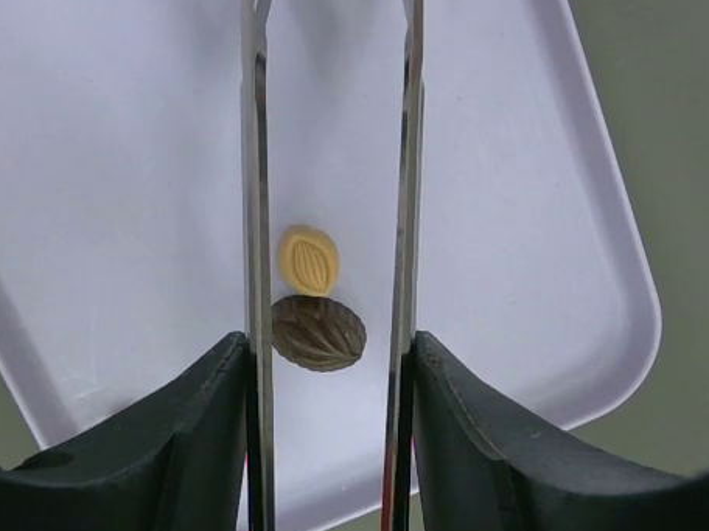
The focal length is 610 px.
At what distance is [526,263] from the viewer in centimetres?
22.5

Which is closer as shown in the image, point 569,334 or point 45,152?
point 45,152

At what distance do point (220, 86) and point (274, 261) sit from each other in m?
0.062

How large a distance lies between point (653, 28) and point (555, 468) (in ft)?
0.659

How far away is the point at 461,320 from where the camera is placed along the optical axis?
225 mm

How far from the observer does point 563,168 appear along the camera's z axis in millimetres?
221

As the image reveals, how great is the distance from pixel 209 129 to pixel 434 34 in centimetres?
8.3

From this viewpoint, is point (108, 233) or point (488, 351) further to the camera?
point (488, 351)

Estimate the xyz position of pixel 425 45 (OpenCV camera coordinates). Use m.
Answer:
(0.024, -0.075, 0.208)

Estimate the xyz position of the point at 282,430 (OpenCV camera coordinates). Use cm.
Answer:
(-2.7, 6.1, 22.4)

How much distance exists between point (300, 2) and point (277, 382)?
0.132m

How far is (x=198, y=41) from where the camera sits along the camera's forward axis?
199 mm

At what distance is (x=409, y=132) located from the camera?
0.213 m

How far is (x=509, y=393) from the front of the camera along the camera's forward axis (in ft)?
0.763

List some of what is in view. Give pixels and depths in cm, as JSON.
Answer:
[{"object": "dark brown chocolate", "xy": [317, 333], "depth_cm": 20.5}, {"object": "tray", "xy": [53, 129], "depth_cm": 19.8}, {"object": "caramel chocolate", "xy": [310, 258], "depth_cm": 20.2}]

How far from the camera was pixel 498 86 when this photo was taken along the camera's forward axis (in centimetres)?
21.4

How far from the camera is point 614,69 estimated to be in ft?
0.719

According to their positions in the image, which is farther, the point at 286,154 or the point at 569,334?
the point at 569,334
